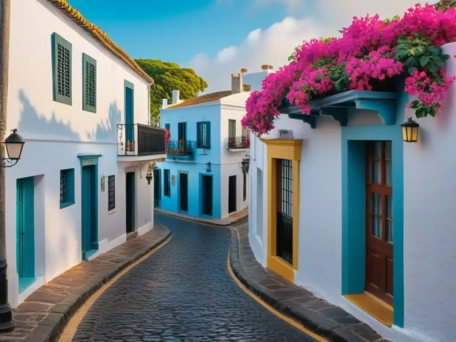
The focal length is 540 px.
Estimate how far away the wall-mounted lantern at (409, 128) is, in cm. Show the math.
Opposite edges: (410, 117), (409, 142)
Physical size ≈ 26.9 cm
Size in pixels = √((410 - 409)² + (142 - 117)²) = 25 px
Depth = focal length × physical size / size in pixels = 540 × 26.9 / 25 = 581.0 cm
